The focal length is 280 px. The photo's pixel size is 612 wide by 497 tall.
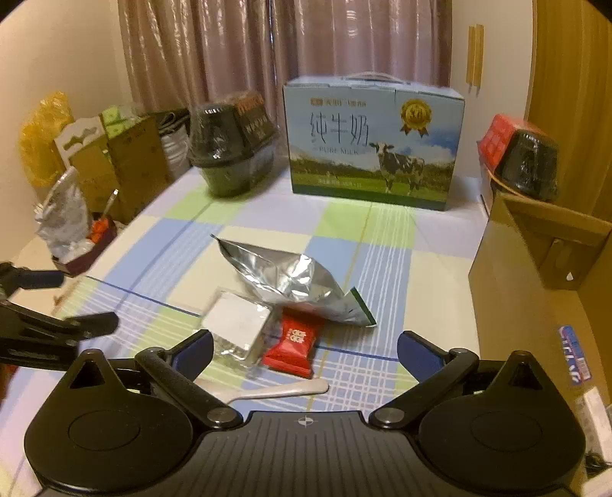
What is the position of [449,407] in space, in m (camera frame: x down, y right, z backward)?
(0.034, 0.034, -0.056)

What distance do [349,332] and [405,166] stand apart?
0.921 feet

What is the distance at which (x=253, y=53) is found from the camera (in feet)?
3.64

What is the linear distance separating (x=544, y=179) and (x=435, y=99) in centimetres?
20.6

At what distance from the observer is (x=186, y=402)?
0.198ft

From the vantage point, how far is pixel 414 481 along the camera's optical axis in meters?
0.04

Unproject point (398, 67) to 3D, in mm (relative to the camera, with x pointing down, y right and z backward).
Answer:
(-908, 428, -1031)

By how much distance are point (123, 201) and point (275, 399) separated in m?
1.09

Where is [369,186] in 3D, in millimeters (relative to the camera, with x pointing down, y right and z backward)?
(-133, 109, -464)

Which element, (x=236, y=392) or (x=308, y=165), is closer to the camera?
(x=236, y=392)

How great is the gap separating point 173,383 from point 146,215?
542mm

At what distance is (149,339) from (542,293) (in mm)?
396

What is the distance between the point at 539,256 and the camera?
0.28 m

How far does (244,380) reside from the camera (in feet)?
0.88

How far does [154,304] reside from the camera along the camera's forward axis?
0.35m

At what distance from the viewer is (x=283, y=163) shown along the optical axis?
620mm

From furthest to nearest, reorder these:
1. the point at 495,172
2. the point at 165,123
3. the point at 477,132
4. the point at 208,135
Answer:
the point at 165,123 → the point at 477,132 → the point at 208,135 → the point at 495,172

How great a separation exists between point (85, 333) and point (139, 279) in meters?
0.25

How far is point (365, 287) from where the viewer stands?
1.136ft

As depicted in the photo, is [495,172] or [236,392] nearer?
[236,392]

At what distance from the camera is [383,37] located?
95.4 cm

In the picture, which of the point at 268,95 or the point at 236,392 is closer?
the point at 236,392

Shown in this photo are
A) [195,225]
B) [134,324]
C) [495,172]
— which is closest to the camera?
[134,324]
